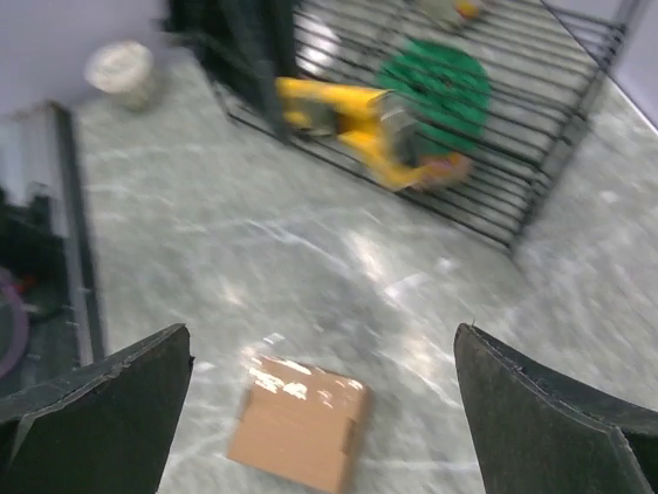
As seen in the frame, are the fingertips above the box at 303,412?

yes

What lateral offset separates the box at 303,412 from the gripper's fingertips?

left 0.027 m

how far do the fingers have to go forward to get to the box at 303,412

0.096 m

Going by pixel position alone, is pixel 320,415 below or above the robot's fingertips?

below

